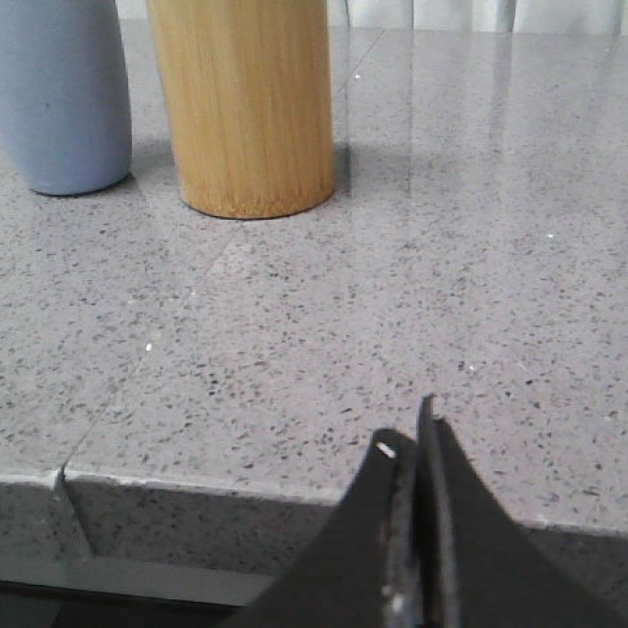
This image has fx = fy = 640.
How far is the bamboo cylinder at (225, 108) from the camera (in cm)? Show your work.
Real span ≈ 7.5 cm
Opposite edges: (167, 111), (329, 103)
Span in pixels = √((329 − 167)² + (111 − 103)²) = 162 px
Distance from the camera = focal length × real span ÷ span in pixels = 640 × 7.5 ÷ 162 = 29.6 cm
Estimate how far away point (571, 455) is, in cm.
19.0
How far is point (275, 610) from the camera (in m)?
0.064
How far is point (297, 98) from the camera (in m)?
0.296
